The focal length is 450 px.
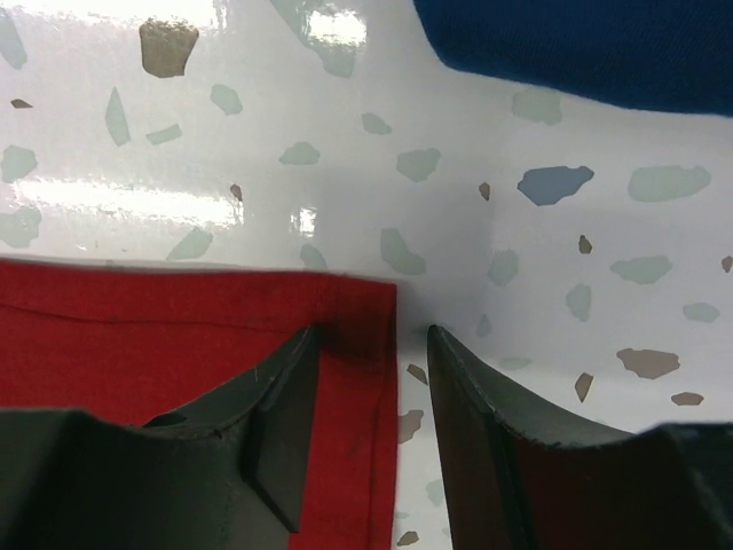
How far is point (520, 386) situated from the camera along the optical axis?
0.093 m

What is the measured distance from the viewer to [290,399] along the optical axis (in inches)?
3.93

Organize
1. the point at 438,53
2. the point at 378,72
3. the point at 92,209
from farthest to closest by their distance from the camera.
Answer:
the point at 92,209, the point at 378,72, the point at 438,53

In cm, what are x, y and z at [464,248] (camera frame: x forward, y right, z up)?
(13.6, 2.7, 1.0)

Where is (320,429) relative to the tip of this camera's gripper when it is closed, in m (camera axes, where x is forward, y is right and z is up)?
(0.023, -0.020, -0.039)

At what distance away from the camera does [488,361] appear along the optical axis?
15.4 cm

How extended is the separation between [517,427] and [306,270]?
0.091 metres

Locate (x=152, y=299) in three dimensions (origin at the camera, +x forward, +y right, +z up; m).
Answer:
(0.152, -0.075, -0.006)

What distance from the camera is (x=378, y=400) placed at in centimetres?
16.4

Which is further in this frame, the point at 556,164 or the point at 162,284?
the point at 162,284

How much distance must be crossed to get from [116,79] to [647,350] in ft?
0.591

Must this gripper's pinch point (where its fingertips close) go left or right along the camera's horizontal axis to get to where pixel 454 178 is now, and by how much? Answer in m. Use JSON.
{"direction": "right", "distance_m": 0.023}

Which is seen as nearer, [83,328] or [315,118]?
[315,118]

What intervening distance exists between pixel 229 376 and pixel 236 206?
65 millimetres

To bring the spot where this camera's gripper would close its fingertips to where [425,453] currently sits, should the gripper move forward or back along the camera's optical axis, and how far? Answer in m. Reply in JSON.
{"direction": "forward", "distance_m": 0.027}

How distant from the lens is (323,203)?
13.3cm

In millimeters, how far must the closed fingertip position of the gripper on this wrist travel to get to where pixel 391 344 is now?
8

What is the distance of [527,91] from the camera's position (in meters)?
0.115

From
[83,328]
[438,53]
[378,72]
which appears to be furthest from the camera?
[83,328]

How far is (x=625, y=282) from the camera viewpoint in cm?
13.7

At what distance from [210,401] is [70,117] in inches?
3.92

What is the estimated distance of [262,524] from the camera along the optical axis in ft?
0.256

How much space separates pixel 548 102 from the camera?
0.116m

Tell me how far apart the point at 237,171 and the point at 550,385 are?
4.91 inches

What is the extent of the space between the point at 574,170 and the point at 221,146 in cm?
9.9

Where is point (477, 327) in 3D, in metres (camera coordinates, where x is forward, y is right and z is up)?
(0.148, 0.033, -0.015)

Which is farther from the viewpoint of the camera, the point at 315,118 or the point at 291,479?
the point at 315,118
